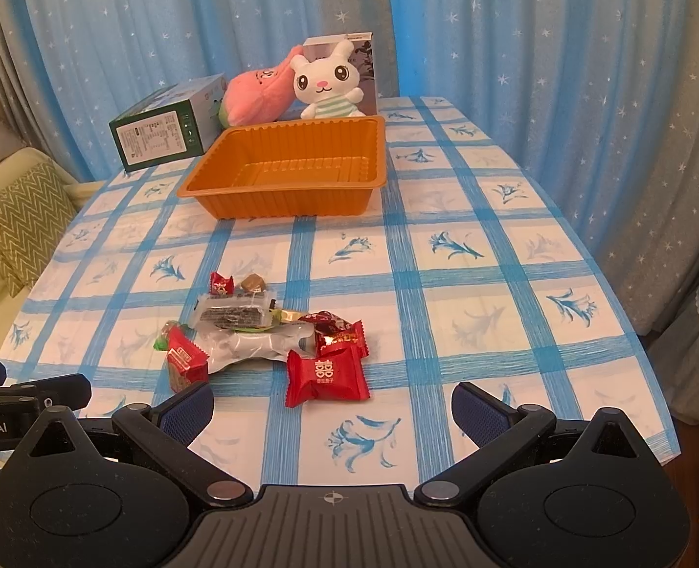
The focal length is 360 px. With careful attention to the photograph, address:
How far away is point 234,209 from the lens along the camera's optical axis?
1.565 feet

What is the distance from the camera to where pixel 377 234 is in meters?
0.448

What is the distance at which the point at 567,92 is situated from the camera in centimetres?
72.7

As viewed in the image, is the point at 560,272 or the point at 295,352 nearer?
the point at 295,352

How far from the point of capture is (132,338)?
357 mm

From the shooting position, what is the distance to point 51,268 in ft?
1.521

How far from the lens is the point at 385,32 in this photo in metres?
0.743

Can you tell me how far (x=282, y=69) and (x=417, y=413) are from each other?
2.302 ft

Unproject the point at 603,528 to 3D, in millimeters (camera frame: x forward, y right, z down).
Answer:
(38, 42, 39)

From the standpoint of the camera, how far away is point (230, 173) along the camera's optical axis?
1.851 feet

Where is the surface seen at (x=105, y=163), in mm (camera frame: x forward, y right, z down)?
(1222, -1007, -516)

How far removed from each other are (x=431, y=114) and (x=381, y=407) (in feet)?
2.220

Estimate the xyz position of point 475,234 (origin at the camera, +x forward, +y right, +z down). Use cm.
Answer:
(43.4, 15.7, -6.2)

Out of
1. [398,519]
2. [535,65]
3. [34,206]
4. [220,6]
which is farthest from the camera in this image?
[34,206]

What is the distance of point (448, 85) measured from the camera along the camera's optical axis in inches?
32.66

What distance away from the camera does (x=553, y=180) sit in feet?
3.008

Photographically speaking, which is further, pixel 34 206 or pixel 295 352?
pixel 34 206

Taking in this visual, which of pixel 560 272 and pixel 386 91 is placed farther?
pixel 386 91

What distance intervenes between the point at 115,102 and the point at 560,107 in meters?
1.442

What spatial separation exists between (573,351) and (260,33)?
101.3 cm

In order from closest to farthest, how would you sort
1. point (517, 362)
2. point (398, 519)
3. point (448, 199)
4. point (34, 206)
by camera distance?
point (398, 519) < point (517, 362) < point (448, 199) < point (34, 206)

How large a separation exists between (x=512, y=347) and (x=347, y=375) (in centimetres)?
15.7

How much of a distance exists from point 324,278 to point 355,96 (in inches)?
15.93
